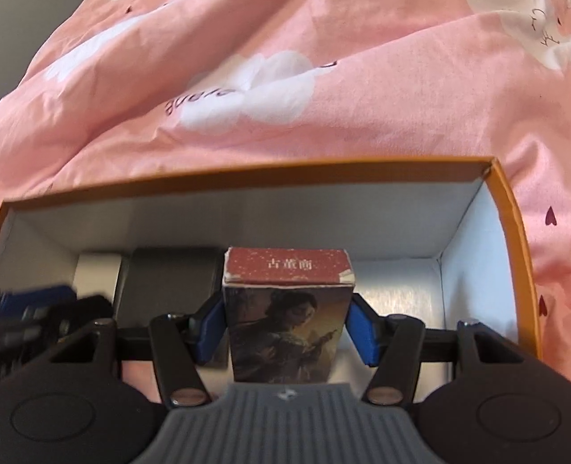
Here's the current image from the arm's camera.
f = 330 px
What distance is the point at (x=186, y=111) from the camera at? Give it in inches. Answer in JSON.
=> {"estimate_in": 10.9}
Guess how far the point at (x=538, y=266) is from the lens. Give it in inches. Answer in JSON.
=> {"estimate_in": 7.6}
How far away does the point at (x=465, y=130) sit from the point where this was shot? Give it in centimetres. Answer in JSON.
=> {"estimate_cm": 19.9}
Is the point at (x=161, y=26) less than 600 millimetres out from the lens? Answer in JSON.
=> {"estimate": true}
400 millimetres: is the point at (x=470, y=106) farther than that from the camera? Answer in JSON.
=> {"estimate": false}
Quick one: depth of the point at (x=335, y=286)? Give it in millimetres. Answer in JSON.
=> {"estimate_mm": 116}
